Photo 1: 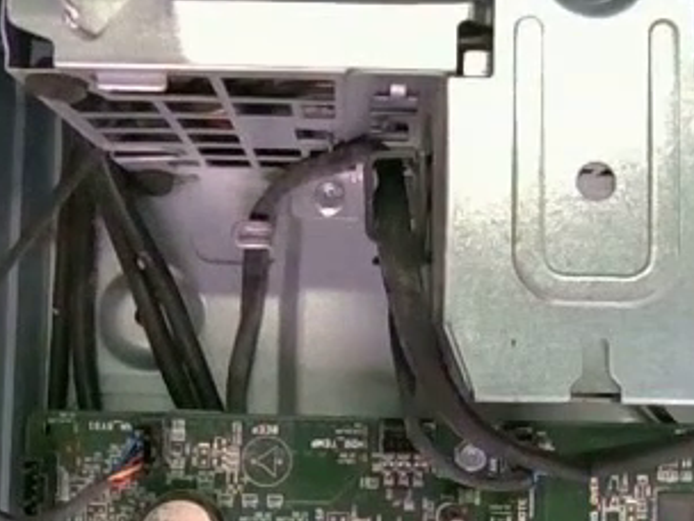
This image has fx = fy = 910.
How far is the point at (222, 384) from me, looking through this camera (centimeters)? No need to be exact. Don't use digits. twenty-four centimetres
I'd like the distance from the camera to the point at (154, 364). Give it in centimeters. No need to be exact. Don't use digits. twenty-four centimetres
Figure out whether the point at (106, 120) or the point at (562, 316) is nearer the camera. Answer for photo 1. the point at (562, 316)
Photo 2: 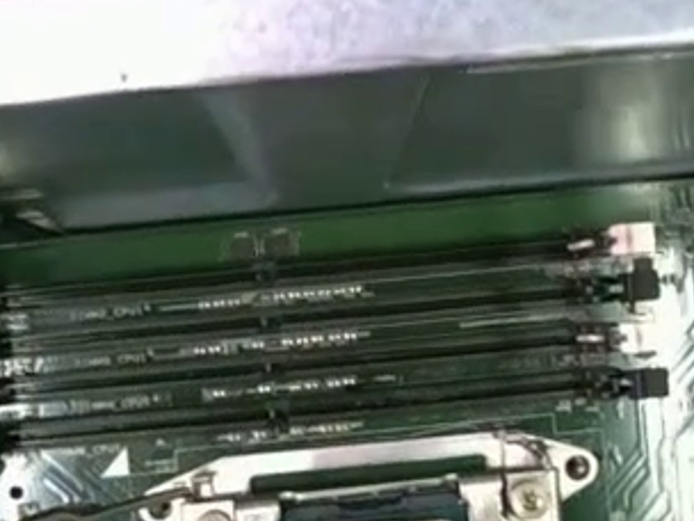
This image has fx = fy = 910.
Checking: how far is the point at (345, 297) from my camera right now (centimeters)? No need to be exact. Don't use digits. twenty centimetres
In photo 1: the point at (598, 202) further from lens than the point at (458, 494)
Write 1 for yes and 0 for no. 0
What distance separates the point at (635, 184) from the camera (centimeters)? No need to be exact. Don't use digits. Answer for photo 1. fifteen centimetres
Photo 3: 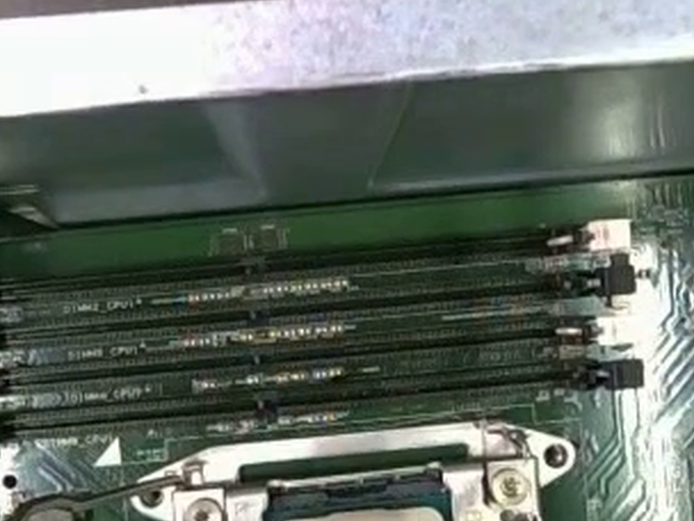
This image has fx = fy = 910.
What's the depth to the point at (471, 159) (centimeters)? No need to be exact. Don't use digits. seventeen centimetres
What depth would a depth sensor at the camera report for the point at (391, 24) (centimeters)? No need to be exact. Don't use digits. six centimetres
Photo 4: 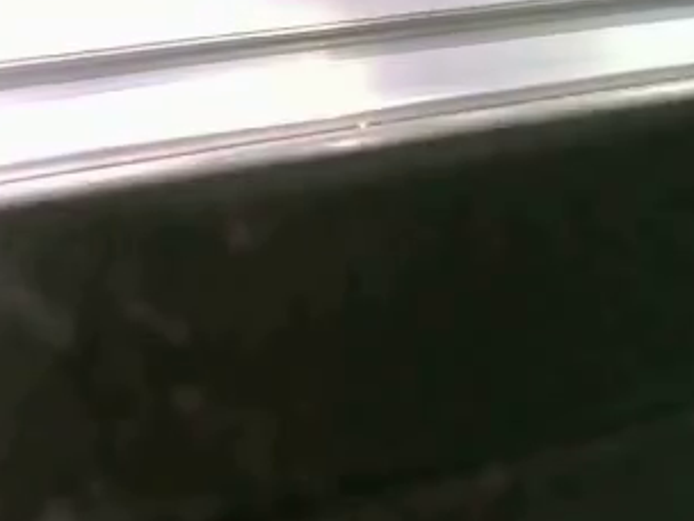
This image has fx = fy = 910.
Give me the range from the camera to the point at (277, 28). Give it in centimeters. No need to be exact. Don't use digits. twenty-one centimetres
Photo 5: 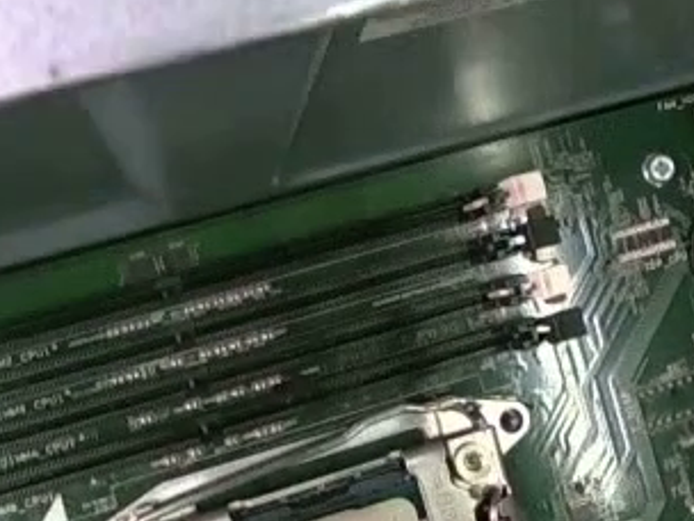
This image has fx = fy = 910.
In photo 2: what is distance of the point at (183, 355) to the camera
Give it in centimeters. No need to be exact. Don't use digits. twenty centimetres
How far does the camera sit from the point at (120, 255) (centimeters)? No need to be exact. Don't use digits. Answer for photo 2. twenty centimetres
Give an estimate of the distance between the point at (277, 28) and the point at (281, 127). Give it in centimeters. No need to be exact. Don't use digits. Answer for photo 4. two centimetres
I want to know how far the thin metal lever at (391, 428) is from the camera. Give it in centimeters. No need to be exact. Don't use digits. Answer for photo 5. twenty centimetres
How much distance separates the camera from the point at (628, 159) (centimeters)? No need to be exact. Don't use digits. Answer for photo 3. nineteen centimetres
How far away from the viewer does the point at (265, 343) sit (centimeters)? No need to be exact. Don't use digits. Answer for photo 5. twenty centimetres
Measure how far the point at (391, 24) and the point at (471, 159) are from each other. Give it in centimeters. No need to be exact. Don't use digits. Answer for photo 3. eleven centimetres
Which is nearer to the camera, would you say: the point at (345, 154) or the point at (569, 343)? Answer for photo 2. the point at (345, 154)
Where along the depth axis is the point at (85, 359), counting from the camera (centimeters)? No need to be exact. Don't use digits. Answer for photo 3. twenty-one centimetres
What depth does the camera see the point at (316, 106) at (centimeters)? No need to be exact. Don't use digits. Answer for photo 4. twenty-one centimetres
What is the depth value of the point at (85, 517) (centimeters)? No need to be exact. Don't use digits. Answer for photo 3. twenty centimetres
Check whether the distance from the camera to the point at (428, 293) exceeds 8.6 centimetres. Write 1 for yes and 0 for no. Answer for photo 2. 1
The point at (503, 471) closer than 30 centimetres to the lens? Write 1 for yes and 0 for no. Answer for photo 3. 1
